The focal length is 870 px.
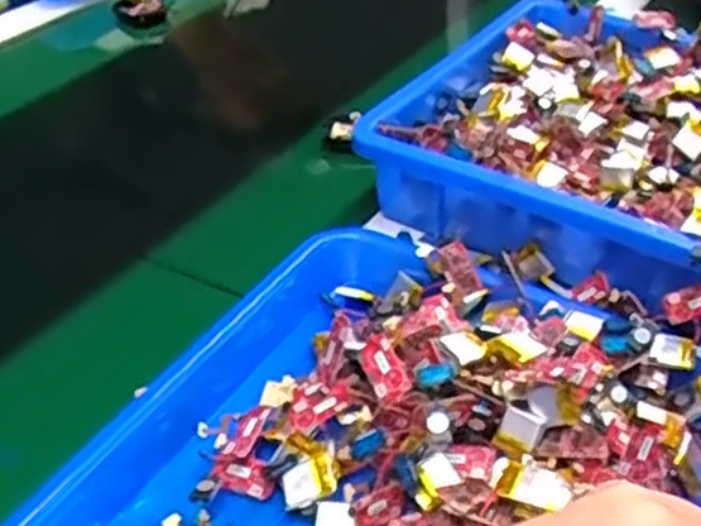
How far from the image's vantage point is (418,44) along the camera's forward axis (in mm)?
2178

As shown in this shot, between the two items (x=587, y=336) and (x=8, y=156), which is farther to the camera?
(x=8, y=156)

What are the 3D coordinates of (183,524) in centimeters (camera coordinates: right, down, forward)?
(-6.7, 10.7, 37.4)

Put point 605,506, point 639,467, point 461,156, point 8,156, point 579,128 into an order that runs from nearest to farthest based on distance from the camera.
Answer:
point 605,506, point 639,467, point 461,156, point 579,128, point 8,156

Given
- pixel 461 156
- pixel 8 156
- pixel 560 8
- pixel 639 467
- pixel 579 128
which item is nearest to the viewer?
pixel 639 467

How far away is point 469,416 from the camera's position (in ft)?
1.21

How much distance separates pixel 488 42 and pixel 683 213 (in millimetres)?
199

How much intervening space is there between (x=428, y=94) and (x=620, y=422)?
10.31 inches

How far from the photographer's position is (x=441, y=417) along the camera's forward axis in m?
0.35

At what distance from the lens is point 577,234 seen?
17.70 inches

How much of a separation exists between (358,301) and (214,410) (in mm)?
92

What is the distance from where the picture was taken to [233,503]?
380 mm

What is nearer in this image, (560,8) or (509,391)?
(509,391)

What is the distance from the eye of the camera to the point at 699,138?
0.52 metres

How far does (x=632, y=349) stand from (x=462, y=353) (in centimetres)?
8.6

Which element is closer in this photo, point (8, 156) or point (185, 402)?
point (185, 402)

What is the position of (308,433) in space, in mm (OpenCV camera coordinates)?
(-17, 74, 388)

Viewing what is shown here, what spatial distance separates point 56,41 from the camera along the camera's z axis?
804 millimetres

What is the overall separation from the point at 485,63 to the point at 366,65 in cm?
173.4

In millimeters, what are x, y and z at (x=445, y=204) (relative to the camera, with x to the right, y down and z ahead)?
(54, -34, 495)

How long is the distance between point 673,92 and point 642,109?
0.03m

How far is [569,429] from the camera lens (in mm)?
366

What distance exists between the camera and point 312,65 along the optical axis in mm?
2291
